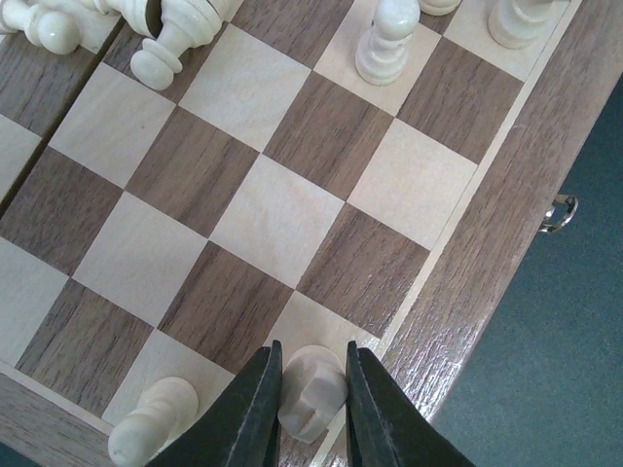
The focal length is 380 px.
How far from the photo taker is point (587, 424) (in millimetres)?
136

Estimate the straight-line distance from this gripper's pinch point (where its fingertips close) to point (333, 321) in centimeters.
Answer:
2.0

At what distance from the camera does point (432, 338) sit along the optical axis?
0.375 feet

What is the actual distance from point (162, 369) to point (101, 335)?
0.021m

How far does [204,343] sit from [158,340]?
1.4cm

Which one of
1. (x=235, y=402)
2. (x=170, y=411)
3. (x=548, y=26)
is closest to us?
(x=235, y=402)

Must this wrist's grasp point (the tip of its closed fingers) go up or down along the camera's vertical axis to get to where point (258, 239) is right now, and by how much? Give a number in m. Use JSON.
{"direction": "up", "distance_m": 0.032}

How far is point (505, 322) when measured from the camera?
0.138 metres

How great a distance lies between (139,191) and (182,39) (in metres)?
0.045

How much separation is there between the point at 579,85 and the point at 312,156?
87 mm

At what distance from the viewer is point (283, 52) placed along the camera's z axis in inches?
4.65

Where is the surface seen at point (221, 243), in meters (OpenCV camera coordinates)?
(-0.028, 0.002, 0.115)

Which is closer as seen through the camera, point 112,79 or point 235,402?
point 235,402

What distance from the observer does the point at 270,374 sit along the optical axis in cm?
7.5

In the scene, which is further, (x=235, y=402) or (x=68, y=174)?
(x=68, y=174)

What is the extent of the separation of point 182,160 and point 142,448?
77 mm

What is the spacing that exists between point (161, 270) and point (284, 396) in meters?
0.053

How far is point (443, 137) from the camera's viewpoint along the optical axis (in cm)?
11.7

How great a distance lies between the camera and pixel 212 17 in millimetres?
106

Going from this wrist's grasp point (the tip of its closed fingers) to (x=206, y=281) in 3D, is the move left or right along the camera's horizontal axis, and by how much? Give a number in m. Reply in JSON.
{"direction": "left", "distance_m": 0.032}

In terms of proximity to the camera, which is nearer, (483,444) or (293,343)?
(293,343)

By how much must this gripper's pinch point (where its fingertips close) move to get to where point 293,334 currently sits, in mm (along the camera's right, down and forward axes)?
(-6, -4, 18)

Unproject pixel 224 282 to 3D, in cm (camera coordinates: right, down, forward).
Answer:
(-2.7, 1.4, 11.4)

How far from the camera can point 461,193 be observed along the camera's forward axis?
117 mm

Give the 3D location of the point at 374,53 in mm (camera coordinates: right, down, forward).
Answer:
(17, -52, 107)

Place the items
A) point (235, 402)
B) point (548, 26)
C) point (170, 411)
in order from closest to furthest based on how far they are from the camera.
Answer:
point (235, 402) < point (170, 411) < point (548, 26)

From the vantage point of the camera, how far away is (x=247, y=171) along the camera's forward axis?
0.116 m
